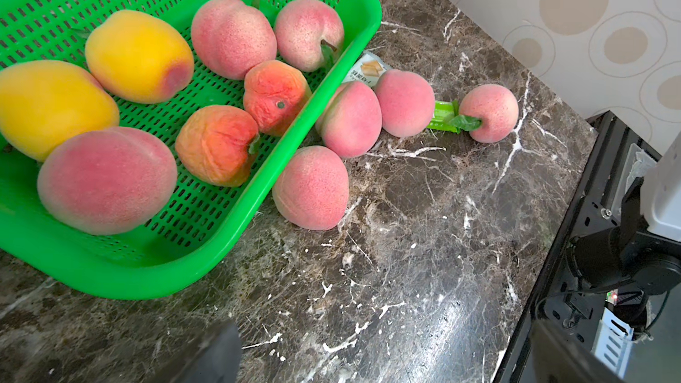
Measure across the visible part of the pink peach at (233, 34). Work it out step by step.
Physical size ~ 7.9 cm
Opposite edges: (199, 57), (264, 15)
Size in the image = sqrt((264 - 199)**2 + (57 - 15)**2) = 77 px
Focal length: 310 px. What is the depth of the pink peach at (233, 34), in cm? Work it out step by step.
Depth = focal length * physical size / size in the image = 310 * 7.9 / 77 = 31.8 cm
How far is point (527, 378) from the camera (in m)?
0.33
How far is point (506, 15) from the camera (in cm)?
60.2
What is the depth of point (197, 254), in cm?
20.2
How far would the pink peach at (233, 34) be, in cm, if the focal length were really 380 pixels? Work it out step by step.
Depth = focal length * physical size / size in the image = 380 * 7.9 / 77 = 39.0 cm
